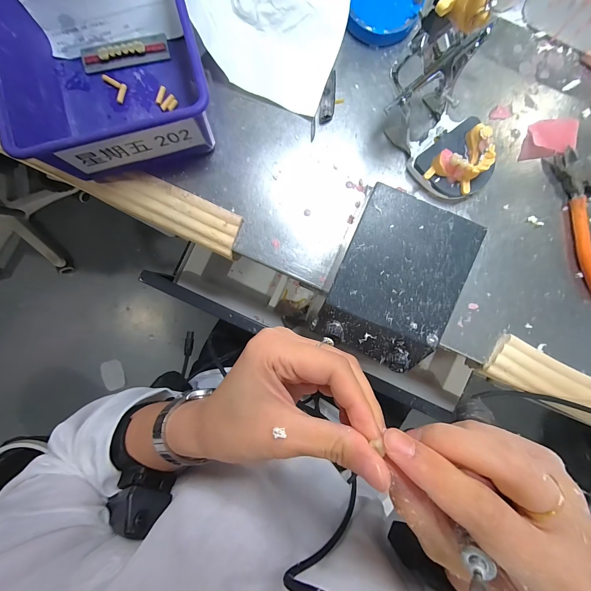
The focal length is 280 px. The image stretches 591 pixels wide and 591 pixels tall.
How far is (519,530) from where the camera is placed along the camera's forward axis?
0.11 m

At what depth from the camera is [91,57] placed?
0.27m

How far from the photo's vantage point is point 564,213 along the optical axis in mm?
273

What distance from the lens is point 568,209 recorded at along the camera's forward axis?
10.70 inches

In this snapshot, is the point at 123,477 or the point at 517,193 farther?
the point at 517,193

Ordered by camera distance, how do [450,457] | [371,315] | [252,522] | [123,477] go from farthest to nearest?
[123,477]
[252,522]
[371,315]
[450,457]

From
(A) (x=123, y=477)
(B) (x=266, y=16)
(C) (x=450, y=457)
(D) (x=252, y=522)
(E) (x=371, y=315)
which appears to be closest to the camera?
(C) (x=450, y=457)

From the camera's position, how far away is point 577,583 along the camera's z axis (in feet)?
0.34

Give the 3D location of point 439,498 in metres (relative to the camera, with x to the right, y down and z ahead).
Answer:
(0.060, 0.085, 0.116)

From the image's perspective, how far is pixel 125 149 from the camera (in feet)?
0.76

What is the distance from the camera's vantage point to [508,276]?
0.900 feet

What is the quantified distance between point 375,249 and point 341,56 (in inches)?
8.87

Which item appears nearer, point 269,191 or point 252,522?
point 252,522

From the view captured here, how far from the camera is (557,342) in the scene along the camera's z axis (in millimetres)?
272

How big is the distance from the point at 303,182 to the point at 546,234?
24.5 cm

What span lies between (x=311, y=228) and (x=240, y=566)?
0.27 m

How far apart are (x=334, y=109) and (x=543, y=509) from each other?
0.32m

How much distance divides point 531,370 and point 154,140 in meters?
0.40

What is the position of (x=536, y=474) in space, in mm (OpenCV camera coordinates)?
(96, 72, 110)

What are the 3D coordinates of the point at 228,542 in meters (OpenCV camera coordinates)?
(-0.047, 0.175, 0.196)

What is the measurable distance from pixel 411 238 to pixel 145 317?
1119 millimetres

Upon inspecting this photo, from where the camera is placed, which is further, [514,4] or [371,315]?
[514,4]

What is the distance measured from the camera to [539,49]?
10.84 inches
